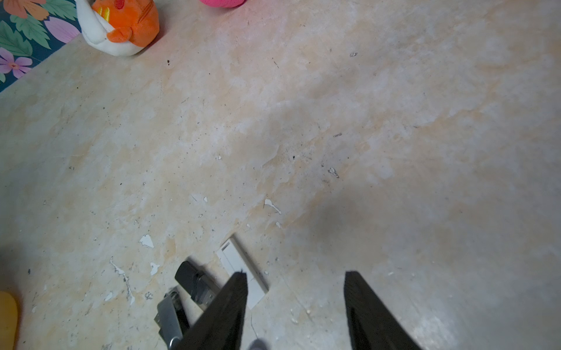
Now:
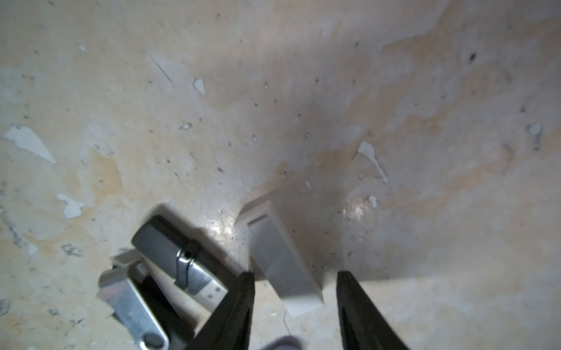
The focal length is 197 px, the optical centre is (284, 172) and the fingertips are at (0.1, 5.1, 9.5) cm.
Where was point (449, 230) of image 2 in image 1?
[321, 229]
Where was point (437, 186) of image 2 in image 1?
[304, 208]
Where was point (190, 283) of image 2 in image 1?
[197, 295]
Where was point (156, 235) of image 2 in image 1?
[184, 268]
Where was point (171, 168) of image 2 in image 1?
[194, 235]
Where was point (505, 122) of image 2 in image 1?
[318, 172]
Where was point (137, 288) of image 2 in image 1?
[174, 309]
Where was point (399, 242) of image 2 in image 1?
[299, 244]
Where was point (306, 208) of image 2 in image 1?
[249, 237]
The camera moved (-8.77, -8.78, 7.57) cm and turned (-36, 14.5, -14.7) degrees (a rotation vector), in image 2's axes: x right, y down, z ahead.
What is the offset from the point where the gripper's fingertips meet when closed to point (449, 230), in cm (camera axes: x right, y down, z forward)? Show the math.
Match in image 1: (321, 229)
Lens distortion: small
Corrected for the turn = (321, 229) rotated by (36, -14.5, 14.7) degrees = (271, 103)
Parallax in x = 271 - 449 = -178 px
Pixels from centre = 271 - 284 = -13 px
Depth = (focal length * move right - pixels from centre * move ahead) / parallax = (197 * (-8.77) - (-13) * 7.57) / (-178) = (-1727.69 - (-98.41)) / (-178) = -1629.28 / (-178) = 9.2 cm
Right of the camera: about 7.7 cm
Down from the camera: about 2.5 cm
From the fingertips = (right, down, depth) - fingertips = (7.7, 2.5, 9.2) - (0.1, 5.1, 9.5) = (7.6, -2.6, -0.3) cm
If I closed now, would that point be between the fingertips? no
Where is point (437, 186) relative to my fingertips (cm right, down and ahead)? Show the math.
Match in image 1: (304, 208)
Lens distortion: small
Corrected for the turn = (304, 208) rotated by (36, -14.5, 14.7) degrees = (259, 75)
Parallax in x = 259 - 437 = -178 px
Pixels from centre = 259 - 284 = -25 px
Depth = (focal length * move right - pixels from centre * move ahead) / parallax = (197 * (-8.77) - (-25) * 7.57) / (-178) = (-1727.69 - (-189.25)) / (-178) = -1538.44 / (-178) = 8.6 cm
Right of the camera = (x - centre x) * depth / focal length = (437 - 284) * 8.6 / 197 = 6.7 cm
Down from the camera = (y - centre y) * depth / focal length = (186 - 172) * 8.6 / 197 = 0.6 cm
From the fingertips = (right, down, depth) - fingertips = (6.7, 0.6, 8.6) - (0.1, 5.1, 9.5) = (6.6, -4.5, -0.9) cm
If I closed now, would that point be between the fingertips? no
